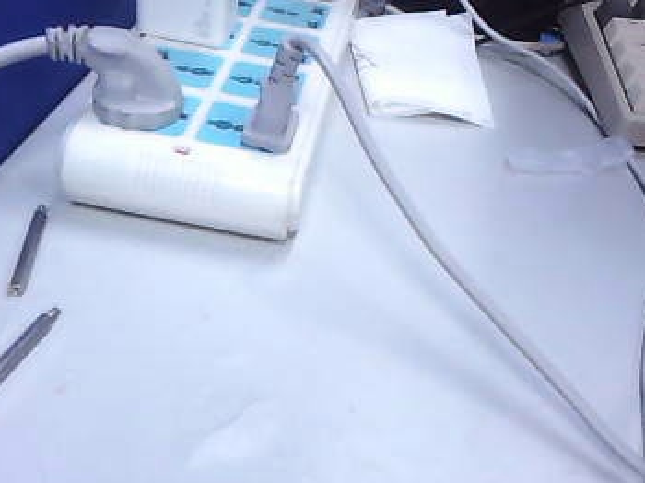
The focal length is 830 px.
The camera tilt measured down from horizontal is 39 degrees.
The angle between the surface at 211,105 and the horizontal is 0 degrees.
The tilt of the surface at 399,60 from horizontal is 3 degrees.
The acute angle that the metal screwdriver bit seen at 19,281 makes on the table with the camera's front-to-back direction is 8 degrees.
